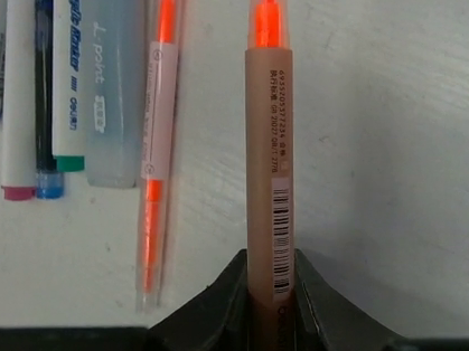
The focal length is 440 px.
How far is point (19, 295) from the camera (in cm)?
20.1
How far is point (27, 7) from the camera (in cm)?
17.0
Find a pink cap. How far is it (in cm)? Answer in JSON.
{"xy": [12, 193], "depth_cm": 18.2}
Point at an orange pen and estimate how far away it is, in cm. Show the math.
Location: (165, 44)
Edges: (145, 111), (173, 113)
Apparent size = √((173 - 145)² + (113 - 111)²) = 28 px
Real size ≈ 1.0 cm
Depth = focal length · real size / apparent size = 440 · 1.0 / 28 = 15.7 cm
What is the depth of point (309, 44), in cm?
14.2
